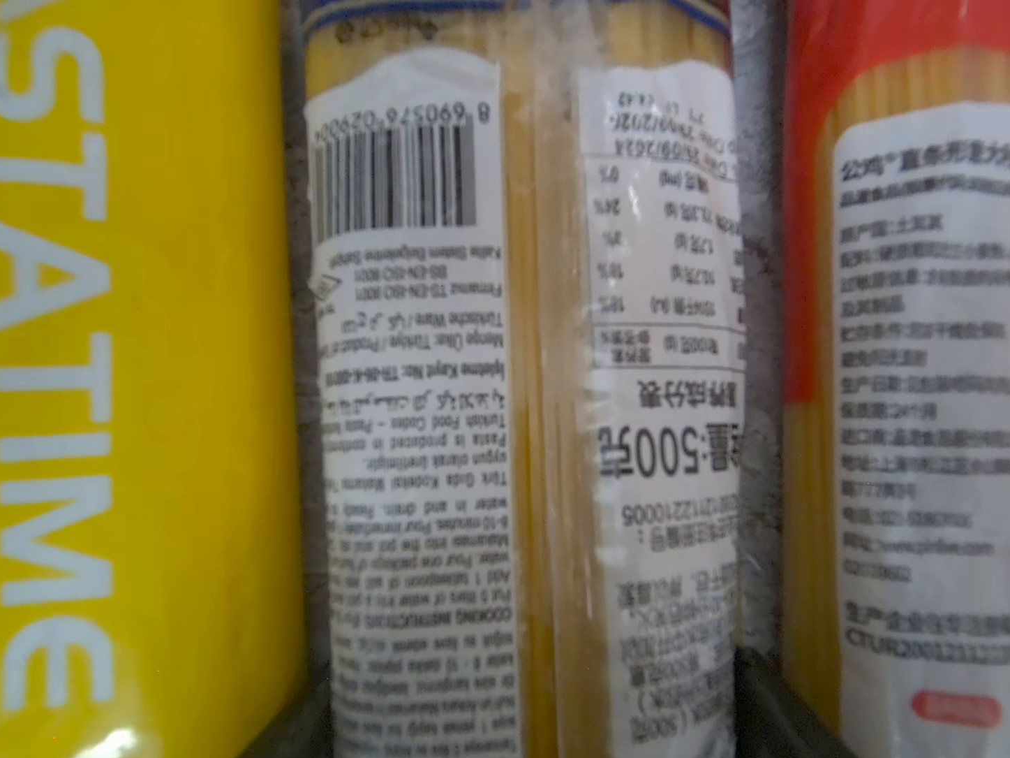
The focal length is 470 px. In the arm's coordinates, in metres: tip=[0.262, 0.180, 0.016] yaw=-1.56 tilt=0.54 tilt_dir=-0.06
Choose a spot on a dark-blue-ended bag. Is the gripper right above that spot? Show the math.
Dark-blue-ended bag: at (520, 435)
Where the gripper would land: (528, 678)
Gap right in the picture: about -0.002 m
Gap up in the picture: about 0.045 m
Picture right, in the arm's axes = (cos(yaw), sin(yaw)) = (cos(-1.56), sin(-1.56)) = (0.011, -1.000)
Picture up, in the arm's axes = (-sin(yaw), cos(yaw)) = (1.000, 0.011)
Move = gap right * picture right + gap up * picture up = -0.002 * (0.011, -1.000) + 0.045 * (1.000, 0.011) = (0.045, 0.002) m
Goal = tip + move = (0.262, 0.180) + (0.045, 0.002) = (0.307, 0.182) m
Length of the move = sqrt(0.045^2 + 0.002^2) = 0.045 m
Lined up (within 0.02 m)? 0.045 >= 0.02, so no
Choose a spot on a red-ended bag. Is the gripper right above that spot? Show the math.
Red-ended bag: at (941, 363)
Where the gripper would land: (528, 678)
Gap right in the picture: about 0.073 m
Gap up in the picture: about 0.056 m
Picture right, in the arm's axes = (cos(yaw), sin(yaw)) = (cos(-1.56), sin(-1.56)) = (0.011, -1.000)
Picture up, in the arm's axes = (-sin(yaw), cos(yaw)) = (1.000, 0.011)
Move = gap right * picture right + gap up * picture up = 0.073 * (0.011, -1.000) + 0.056 * (1.000, 0.011) = (0.057, -0.072) m
Goal = tip + move = (0.262, 0.180) + (0.057, -0.072) = (0.319, 0.108) m
Length of the move = sqrt(0.057^2 + (-0.072)^2) = 0.092 m
Lined up (within 0.02 m)? 0.092 >= 0.02, so no
